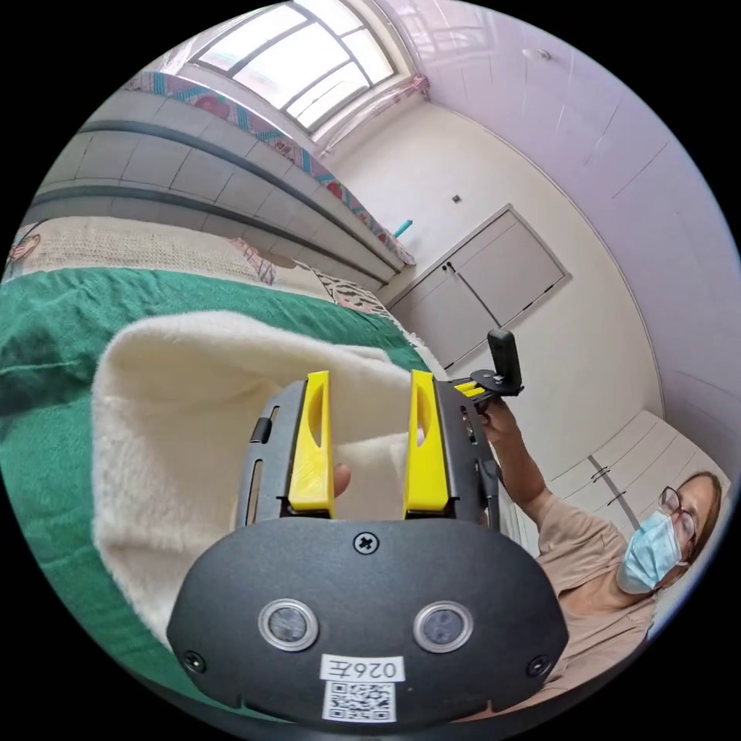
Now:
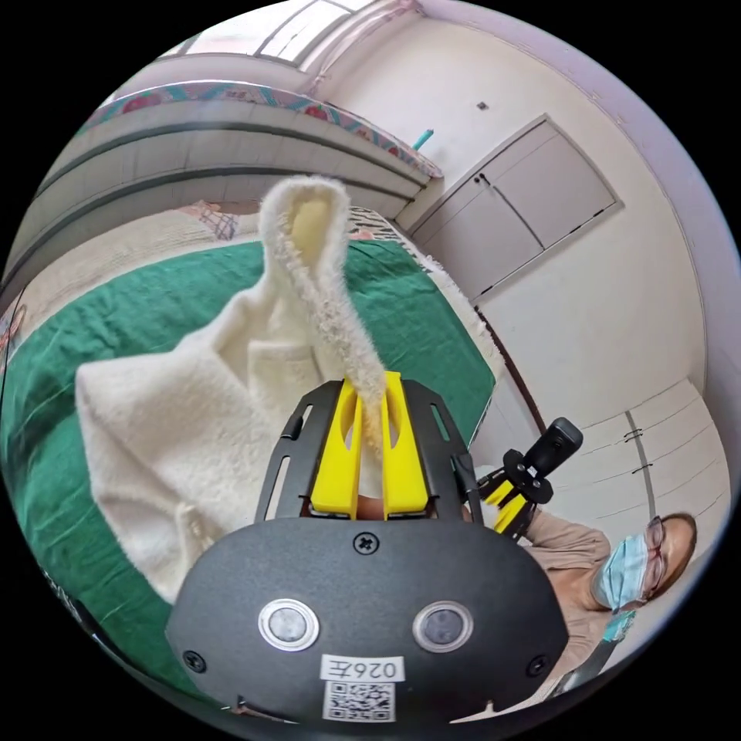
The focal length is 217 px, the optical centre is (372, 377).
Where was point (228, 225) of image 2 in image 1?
[268, 271]
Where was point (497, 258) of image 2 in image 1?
[458, 337]
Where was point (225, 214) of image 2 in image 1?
[264, 260]
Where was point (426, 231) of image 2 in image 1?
[397, 312]
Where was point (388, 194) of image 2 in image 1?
[369, 276]
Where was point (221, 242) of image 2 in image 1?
[264, 284]
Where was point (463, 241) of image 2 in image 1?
[429, 323]
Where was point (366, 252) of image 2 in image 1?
[373, 324]
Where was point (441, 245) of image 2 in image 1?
[409, 326]
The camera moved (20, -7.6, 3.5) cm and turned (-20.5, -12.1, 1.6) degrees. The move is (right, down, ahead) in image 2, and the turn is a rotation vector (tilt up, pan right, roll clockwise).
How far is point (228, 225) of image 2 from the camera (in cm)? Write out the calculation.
In image 1: (268, 271)
Lens distortion: too large to triangulate
Depth by eye ~ 45.3 cm
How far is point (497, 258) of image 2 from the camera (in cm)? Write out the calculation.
In image 1: (458, 337)
Lens distortion: too large to triangulate
Depth by eye ~ 202.2 cm
